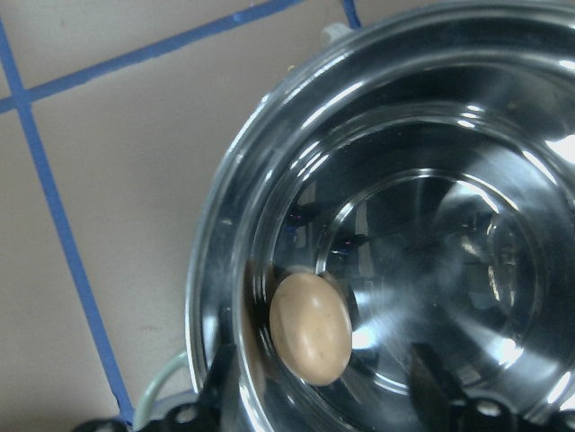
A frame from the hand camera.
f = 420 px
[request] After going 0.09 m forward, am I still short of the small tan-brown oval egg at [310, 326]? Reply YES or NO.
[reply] NO
